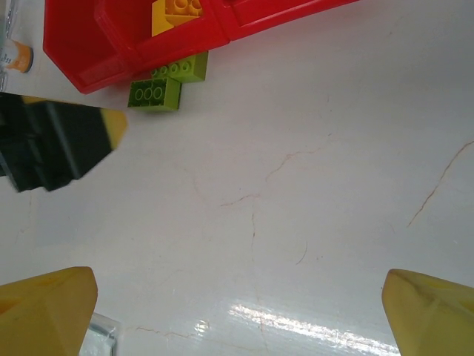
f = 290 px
(1) hmm, the red container at [99, 41]... left of my hand or right?
Solution: Left
(2) Compared with the jaws, is the studs-up lime brick at [152, 94] on the left or the right?
Solution: Left
(3) Gripper vs the red container at [99, 41] in the camera picture: move up or move down to point straight at it?
Solution: Up
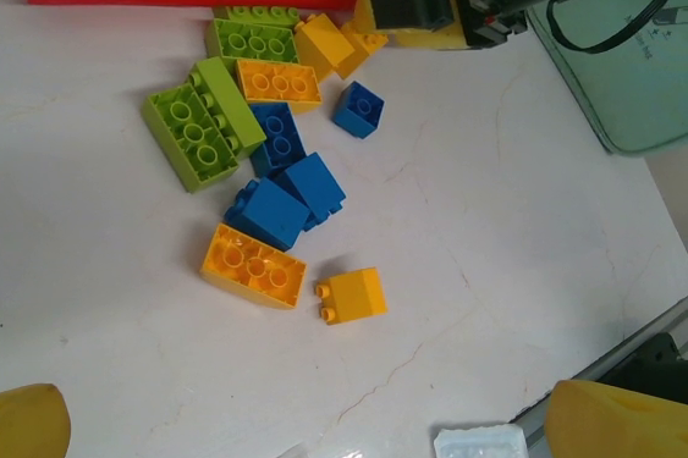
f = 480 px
(4) hmm, the lime green brick at [181, 125]... left of my hand or right?
Solution: Left
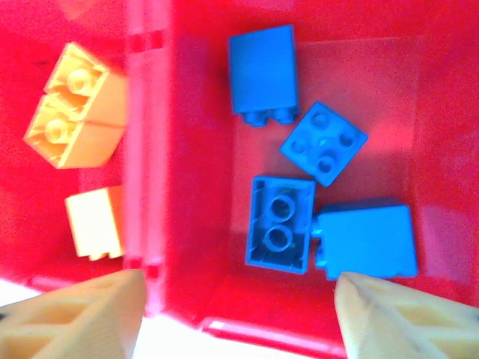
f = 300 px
(5) hmm, the blue brick at [323, 142]... left of my hand or right?
Solution: Right
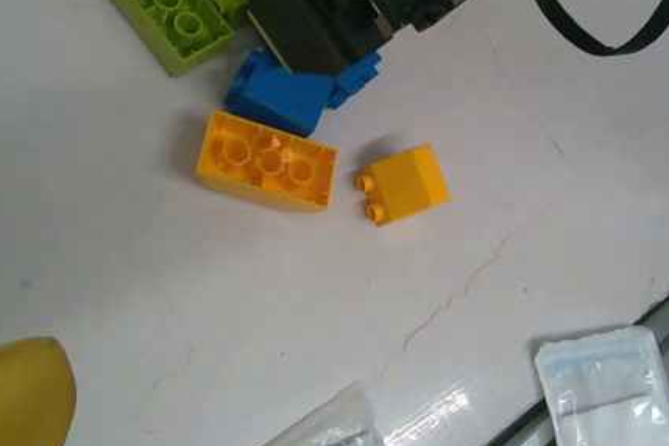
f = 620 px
(6) hmm, the yellow brick at [404, 186]... left of my hand or right?
Solution: Right
